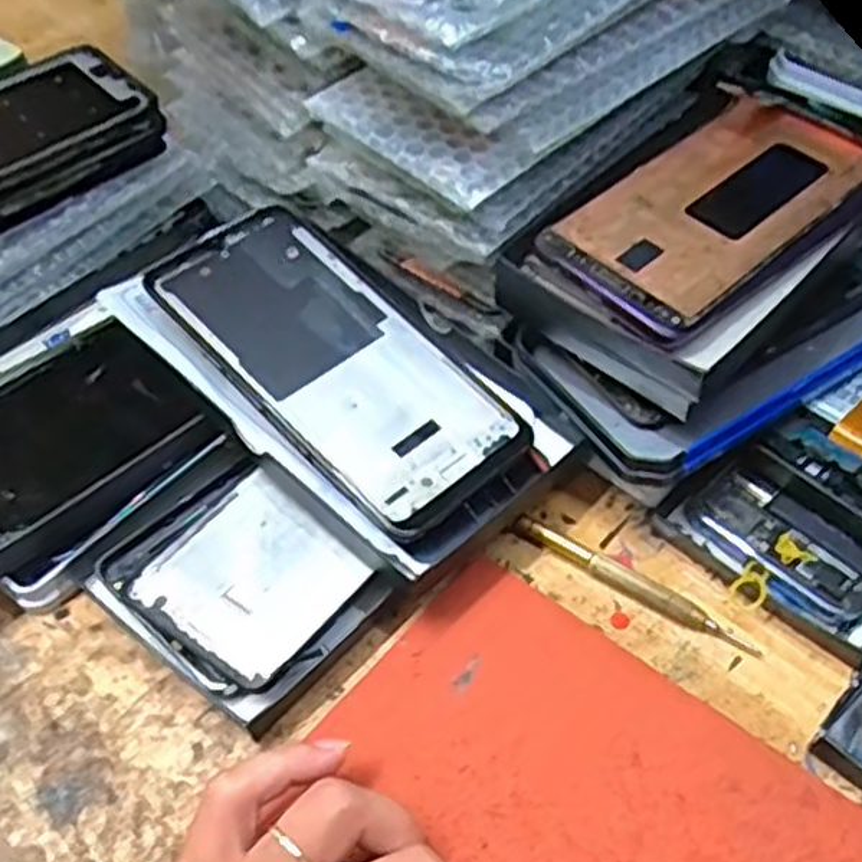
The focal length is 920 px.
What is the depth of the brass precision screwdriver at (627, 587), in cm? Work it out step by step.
Opposite edges: (516, 522), (762, 654)
Physical span across the line of sight ≈ 10.9 cm
Span in the image = √((762 - 516)² + (654 - 522)²) = 279 px
Distance = focal length · physical span / span in the image = 920 · 10.9 / 279 = 35.9 cm
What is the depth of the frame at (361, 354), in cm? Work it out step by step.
Opposite edges: (208, 244), (471, 491)
Physical span across the line of sight ≈ 14.4 cm
Span in the image = √((471 - 208)² + (491 - 244)²) = 361 px
Distance = focal length · physical span / span in the image = 920 · 14.4 / 361 = 36.7 cm
